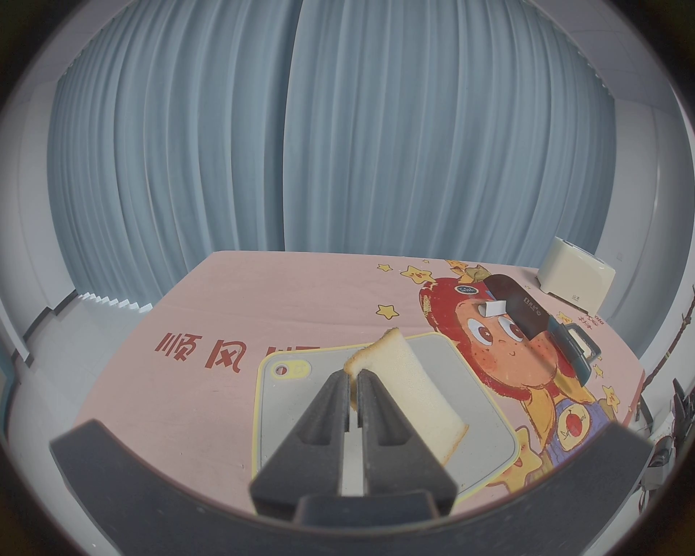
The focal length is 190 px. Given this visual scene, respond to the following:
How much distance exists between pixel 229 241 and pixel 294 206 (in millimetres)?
432

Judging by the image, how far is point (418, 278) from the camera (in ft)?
1.356

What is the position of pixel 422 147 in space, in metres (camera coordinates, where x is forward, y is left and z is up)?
(0.759, -0.358, 0.628)

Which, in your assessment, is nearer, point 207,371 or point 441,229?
point 207,371

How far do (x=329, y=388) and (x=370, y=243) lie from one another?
98.6 centimetres

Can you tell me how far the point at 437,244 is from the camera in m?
1.033

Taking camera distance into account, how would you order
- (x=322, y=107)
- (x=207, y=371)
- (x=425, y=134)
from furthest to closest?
(x=425, y=134)
(x=322, y=107)
(x=207, y=371)

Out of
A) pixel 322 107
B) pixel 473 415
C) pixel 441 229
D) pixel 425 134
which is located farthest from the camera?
pixel 441 229

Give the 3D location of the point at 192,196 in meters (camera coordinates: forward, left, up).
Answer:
(0.805, 0.852, 0.447)

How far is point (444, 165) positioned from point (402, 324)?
0.919 m

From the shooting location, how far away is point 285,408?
158 mm

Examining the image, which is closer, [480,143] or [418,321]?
[418,321]

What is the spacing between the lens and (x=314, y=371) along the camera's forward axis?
0.199 m

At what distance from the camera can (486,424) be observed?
0.459ft

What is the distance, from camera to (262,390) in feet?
0.559

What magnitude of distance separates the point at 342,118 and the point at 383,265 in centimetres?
73.5

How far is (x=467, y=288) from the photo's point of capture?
1.279 feet

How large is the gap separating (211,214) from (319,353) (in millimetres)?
1043

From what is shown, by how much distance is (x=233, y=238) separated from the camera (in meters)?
0.918

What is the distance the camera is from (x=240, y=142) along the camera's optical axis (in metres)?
0.689

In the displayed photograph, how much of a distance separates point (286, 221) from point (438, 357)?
860mm

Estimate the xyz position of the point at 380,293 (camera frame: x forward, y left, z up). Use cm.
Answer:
(35.0, -6.3, -2.9)

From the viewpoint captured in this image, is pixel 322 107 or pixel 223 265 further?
pixel 322 107
